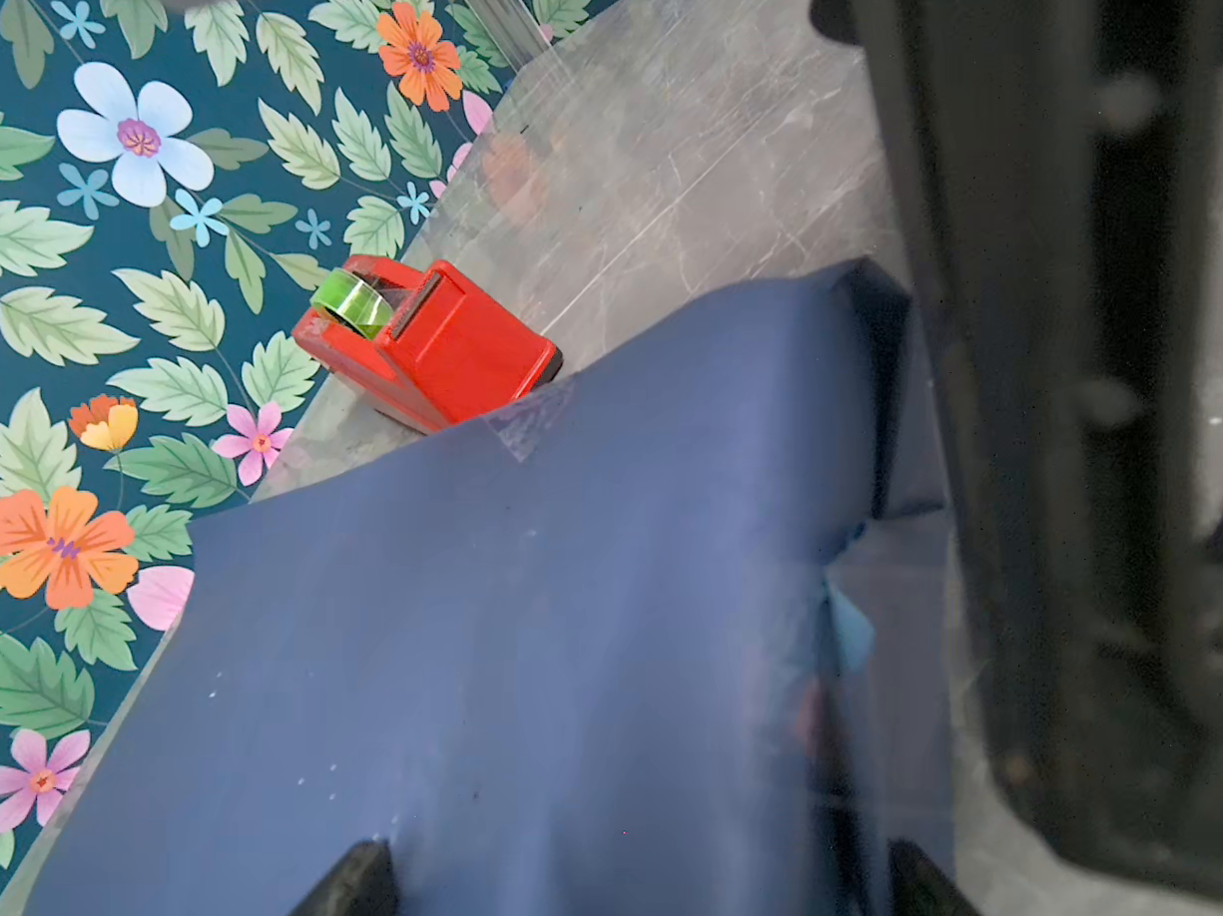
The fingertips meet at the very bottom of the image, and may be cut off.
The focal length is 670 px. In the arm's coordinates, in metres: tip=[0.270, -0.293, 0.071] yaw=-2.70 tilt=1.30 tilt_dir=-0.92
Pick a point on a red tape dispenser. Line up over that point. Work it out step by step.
Red tape dispenser: pixel (408, 332)
Going straight down, the gripper lands at: (633, 885)
Offset right in the image: about -0.101 m
Offset up in the image: about 0.204 m
Image right, in the arm's axes = (cos(yaw), sin(yaw)) = (cos(-2.70), sin(-2.70)) = (-0.904, -0.427)
Image up, in the arm's axes = (-sin(yaw), cos(yaw)) = (0.427, -0.904)
Move = offset right * image right + offset up * image up = -0.101 * (-0.904, -0.427) + 0.204 * (0.427, -0.904) = (0.178, -0.141) m
New position = tip + move = (0.270, -0.293) + (0.178, -0.141) = (0.448, -0.434) m
Length of the move = sqrt(0.178^2 + (-0.141)^2) = 0.227 m
Lined up to begin with (within 0.02 m)? 0.227 >= 0.02, so no
